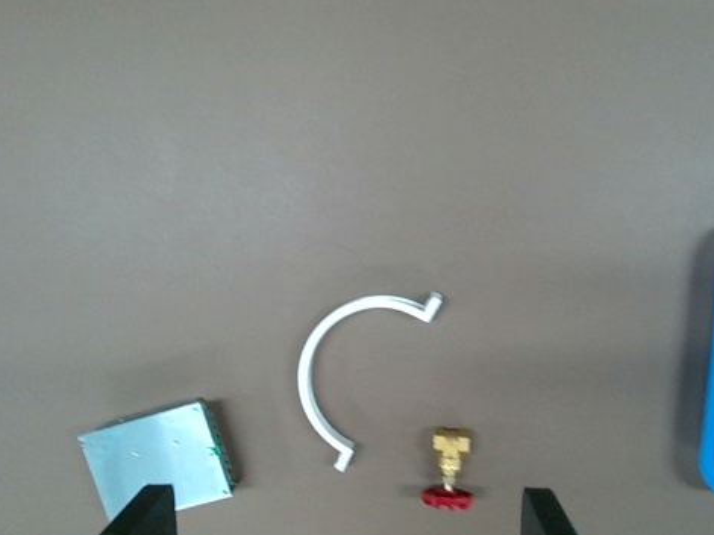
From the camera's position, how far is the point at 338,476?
0.60 meters

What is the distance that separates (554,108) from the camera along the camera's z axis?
55.3cm

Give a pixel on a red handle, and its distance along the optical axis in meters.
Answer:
(450, 469), 0.555 meters

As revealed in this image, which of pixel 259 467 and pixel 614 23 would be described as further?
pixel 259 467

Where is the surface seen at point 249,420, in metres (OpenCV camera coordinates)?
(-0.110, 0.158, 0.602)

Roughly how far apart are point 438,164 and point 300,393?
0.26 metres

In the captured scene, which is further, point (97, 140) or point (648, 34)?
point (97, 140)

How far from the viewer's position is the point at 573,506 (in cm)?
57.4

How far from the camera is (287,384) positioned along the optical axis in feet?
1.95

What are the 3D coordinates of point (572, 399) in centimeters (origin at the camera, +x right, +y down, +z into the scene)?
(21.4, 13.1, 56.8)

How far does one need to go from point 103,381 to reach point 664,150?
0.60 m

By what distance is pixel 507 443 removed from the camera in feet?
1.89

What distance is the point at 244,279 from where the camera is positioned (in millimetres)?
593

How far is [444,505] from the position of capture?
0.55 meters

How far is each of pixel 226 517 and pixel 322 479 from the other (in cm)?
11.1

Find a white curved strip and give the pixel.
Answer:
(306, 376)

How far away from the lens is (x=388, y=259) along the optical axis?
0.58m

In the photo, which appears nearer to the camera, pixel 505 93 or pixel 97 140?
pixel 505 93

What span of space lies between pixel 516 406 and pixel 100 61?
0.53 m
